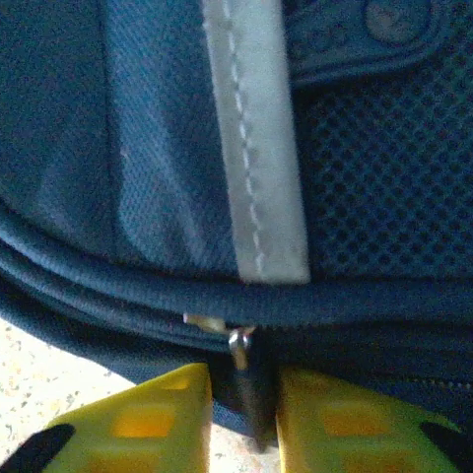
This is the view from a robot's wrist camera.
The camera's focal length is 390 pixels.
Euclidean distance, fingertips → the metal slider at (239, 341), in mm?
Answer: 26 millimeters
